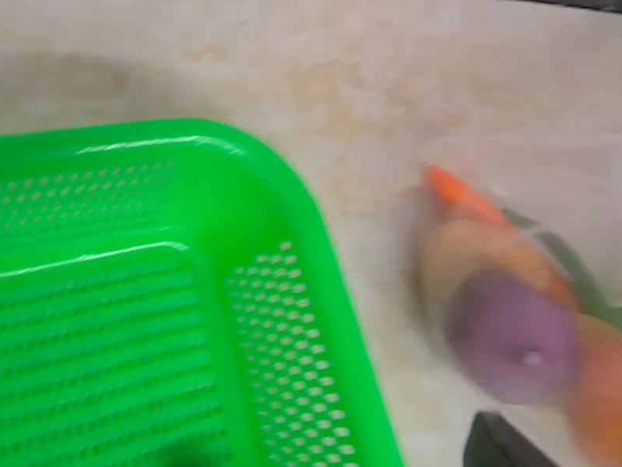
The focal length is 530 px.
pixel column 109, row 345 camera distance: 30 centimetres.
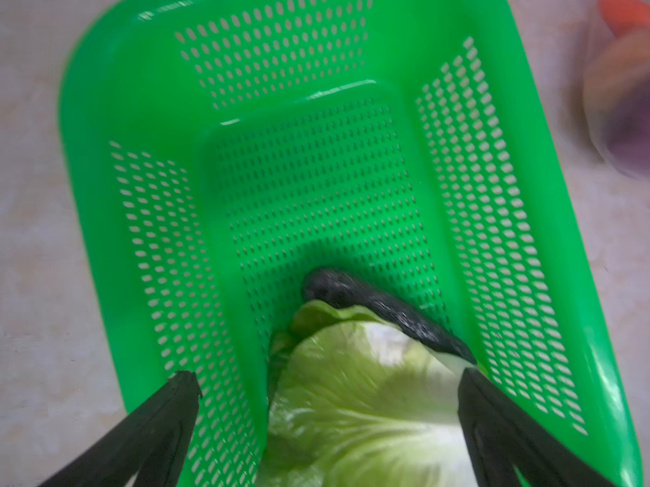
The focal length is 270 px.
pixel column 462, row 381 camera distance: 10 centimetres.
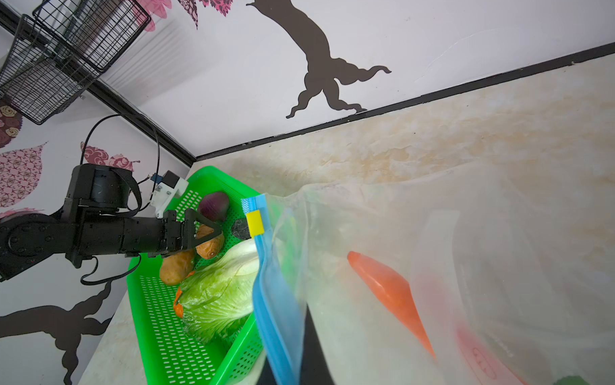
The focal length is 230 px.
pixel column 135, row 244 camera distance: 35 centimetres.
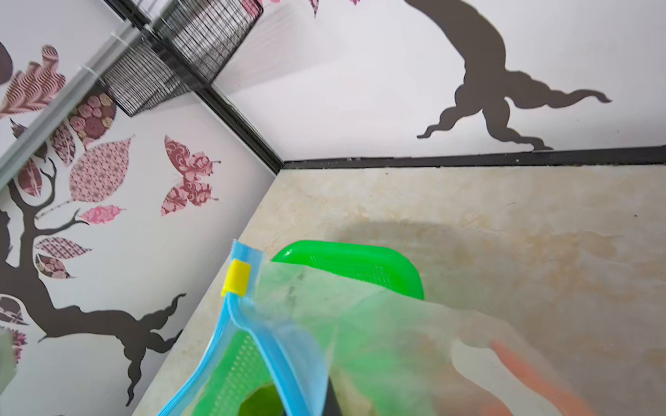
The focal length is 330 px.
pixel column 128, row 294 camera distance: 70 centimetres.
